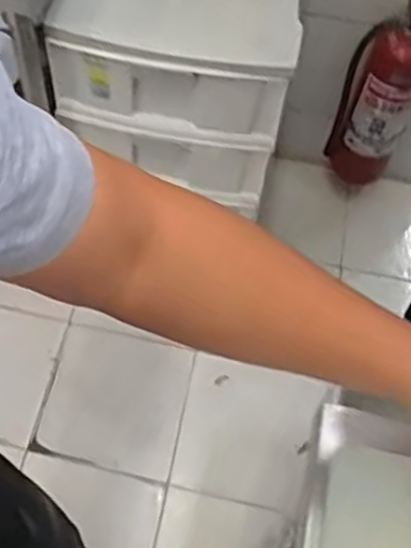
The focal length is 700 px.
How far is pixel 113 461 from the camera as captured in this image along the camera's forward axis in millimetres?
1472

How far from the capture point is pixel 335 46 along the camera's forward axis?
1569 millimetres

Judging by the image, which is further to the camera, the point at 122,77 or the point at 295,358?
the point at 122,77

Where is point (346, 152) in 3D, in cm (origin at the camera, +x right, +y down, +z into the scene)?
(34.2, -29.5, 169.4)

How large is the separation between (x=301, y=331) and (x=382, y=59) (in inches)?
43.15

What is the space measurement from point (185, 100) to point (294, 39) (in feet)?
0.632

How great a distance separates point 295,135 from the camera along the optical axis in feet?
5.895

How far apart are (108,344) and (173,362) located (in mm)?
156

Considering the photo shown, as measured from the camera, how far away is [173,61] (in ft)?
3.528

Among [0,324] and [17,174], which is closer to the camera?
[17,174]

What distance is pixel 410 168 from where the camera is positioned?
1.727 m

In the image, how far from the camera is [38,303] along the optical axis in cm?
162.2

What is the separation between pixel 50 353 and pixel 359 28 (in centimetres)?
99.6

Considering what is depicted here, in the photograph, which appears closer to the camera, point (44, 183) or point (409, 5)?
point (44, 183)

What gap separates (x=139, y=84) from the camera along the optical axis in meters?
1.092

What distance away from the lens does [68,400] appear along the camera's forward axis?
5.016ft

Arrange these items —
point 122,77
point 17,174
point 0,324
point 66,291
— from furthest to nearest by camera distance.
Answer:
1. point 0,324
2. point 122,77
3. point 66,291
4. point 17,174

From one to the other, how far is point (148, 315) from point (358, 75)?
1162 mm

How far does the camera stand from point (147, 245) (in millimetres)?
432

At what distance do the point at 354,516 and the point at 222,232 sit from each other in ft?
1.212

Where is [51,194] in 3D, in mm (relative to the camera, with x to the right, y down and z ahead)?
(-78, -41, 348)

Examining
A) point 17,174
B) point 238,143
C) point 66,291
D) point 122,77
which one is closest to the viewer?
point 17,174

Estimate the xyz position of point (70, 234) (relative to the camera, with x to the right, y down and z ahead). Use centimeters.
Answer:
(-7.0, -2.1, 35.6)
